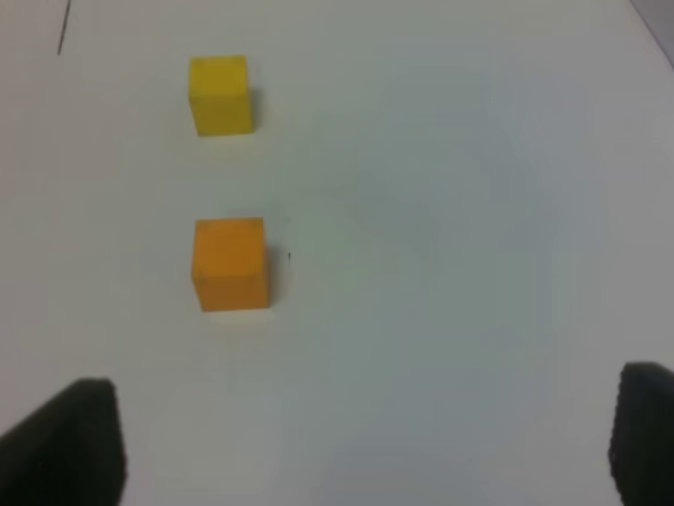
Question: What's the left-right separation from the fingertips to the yellow block at (220, 107)?
Answer: left: 7.3 centimeters

Question: Would you say the orange cube is less than 60 centimeters from the gripper's fingertips? Answer yes or no.
Answer: yes

Question: Is the gripper going to be short of the yellow block at (220, 107) even after moving 70 centimeters in the direction it points? Answer yes or no.
Answer: no

